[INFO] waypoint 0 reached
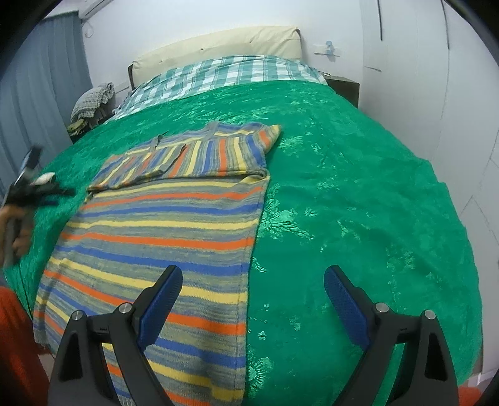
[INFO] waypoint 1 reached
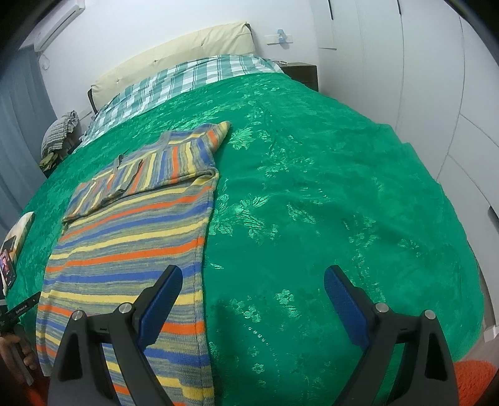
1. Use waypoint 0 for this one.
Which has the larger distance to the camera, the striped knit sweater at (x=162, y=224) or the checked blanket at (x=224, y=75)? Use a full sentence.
When the striped knit sweater at (x=162, y=224) and the checked blanket at (x=224, y=75) are compared by camera distance, the farther is the checked blanket.
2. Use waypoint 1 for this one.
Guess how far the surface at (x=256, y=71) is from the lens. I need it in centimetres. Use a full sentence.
The camera depth at the surface at (x=256, y=71) is 102.2 centimeters.
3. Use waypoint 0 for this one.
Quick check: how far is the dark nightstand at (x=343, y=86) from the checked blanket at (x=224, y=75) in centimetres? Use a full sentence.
distance from the dark nightstand at (x=343, y=86) to the checked blanket at (x=224, y=75) is roughly 96.0 centimeters
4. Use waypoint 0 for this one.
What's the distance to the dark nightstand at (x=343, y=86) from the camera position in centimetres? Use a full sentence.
The dark nightstand at (x=343, y=86) lies at roughly 120.4 centimeters from the camera.
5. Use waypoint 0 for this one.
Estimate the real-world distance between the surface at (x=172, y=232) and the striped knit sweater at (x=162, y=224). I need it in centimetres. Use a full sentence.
Measured point to point, the surface at (x=172, y=232) and the striped knit sweater at (x=162, y=224) are 2.2 centimeters apart.
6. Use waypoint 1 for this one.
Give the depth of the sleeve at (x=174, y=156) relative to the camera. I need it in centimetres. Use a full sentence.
The depth of the sleeve at (x=174, y=156) is 32.0 centimeters.
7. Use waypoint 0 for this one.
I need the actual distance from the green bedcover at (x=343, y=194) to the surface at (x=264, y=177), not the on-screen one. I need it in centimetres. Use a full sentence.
Taking depth into account, the green bedcover at (x=343, y=194) and the surface at (x=264, y=177) are 11.0 centimeters apart.
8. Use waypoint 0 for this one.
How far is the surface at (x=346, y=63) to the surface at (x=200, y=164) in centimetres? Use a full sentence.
From the surface at (x=346, y=63) to the surface at (x=200, y=164) it is 200.7 centimeters.
